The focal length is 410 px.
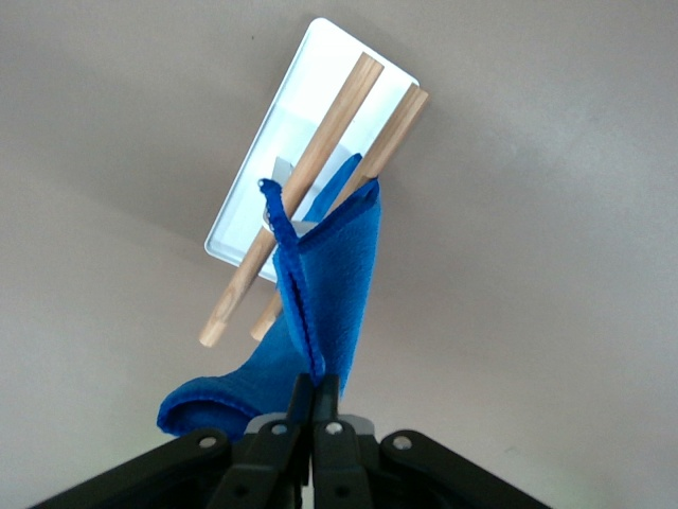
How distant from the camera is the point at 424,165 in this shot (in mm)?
396

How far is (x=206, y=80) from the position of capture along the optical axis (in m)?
0.342

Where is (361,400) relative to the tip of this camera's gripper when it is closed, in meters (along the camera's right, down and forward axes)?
(0.037, 0.131, 0.396)

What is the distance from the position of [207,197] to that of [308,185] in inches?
6.80

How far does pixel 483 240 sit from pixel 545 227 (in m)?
0.068

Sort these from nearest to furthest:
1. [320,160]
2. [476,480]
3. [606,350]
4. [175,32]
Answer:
[476,480] < [320,160] < [175,32] < [606,350]

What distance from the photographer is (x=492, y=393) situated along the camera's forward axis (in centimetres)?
57.5

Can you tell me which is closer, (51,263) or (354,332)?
(354,332)

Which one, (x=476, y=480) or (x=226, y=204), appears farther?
(x=226, y=204)

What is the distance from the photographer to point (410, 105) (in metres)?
0.262

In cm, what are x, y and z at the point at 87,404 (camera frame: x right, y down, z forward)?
(-32.9, 18.8, 52.5)

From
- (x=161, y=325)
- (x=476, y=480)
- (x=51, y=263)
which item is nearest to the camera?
(x=476, y=480)

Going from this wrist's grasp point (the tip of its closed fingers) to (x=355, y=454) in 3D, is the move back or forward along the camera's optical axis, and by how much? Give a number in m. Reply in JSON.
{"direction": "back", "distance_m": 0.061}

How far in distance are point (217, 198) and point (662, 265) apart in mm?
512

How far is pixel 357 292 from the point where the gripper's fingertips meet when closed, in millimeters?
55

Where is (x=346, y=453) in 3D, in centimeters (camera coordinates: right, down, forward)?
(0.1, 4.9, 10.4)

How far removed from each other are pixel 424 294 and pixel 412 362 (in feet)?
0.353

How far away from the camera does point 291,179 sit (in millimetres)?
261

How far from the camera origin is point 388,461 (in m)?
0.107

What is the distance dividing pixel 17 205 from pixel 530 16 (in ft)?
1.601

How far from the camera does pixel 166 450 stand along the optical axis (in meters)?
0.106

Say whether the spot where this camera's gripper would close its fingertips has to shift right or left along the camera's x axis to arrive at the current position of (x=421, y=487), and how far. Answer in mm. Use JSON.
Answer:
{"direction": "right", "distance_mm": 30}

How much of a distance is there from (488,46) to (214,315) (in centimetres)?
31.7

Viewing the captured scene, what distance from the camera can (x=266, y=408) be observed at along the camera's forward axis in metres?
0.156

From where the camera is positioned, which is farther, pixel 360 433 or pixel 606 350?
pixel 606 350

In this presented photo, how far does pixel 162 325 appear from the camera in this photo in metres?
0.469

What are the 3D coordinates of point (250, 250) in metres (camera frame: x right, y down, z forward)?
(-0.065, -0.006, 0.290)
